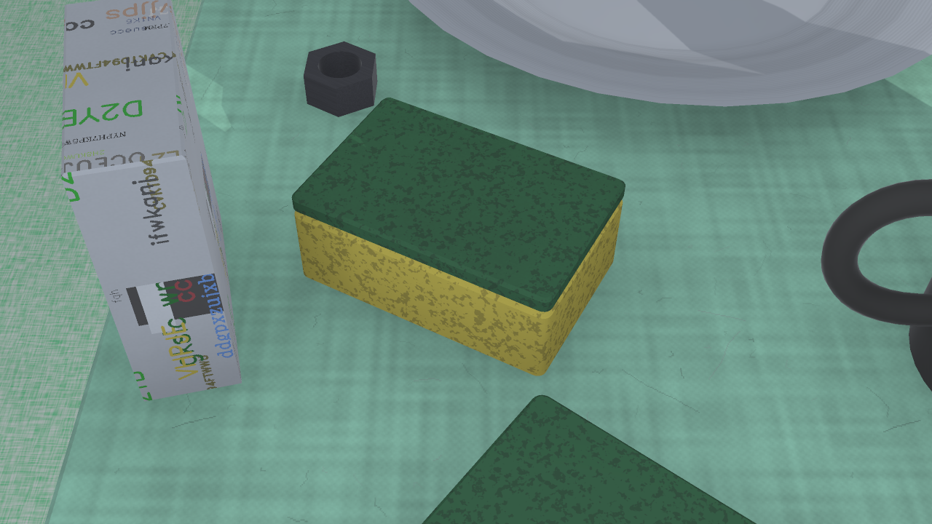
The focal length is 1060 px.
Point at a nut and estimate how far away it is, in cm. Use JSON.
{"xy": [341, 89], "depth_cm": 39.1}
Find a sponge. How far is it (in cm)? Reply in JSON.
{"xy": [460, 231], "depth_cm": 30.8}
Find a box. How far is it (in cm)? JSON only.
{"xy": [146, 194], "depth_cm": 25.4}
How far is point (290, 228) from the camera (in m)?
0.36
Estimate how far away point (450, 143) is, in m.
0.33
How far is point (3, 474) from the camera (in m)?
1.19
